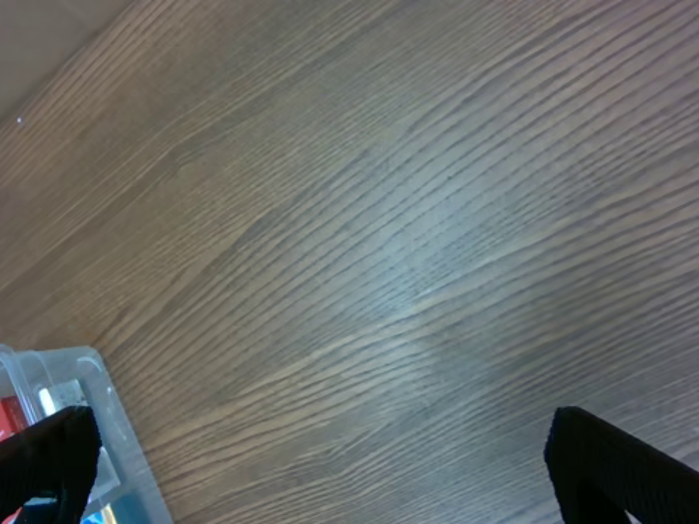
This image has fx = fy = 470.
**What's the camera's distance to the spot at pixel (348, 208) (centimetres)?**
37.9 centimetres

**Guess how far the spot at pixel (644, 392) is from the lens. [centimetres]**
32.5 centimetres

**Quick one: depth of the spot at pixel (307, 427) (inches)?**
15.1 inches

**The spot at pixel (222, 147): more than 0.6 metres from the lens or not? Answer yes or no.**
no

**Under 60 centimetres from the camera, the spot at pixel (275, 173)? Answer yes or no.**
yes

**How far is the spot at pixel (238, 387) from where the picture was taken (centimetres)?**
39.9 centimetres

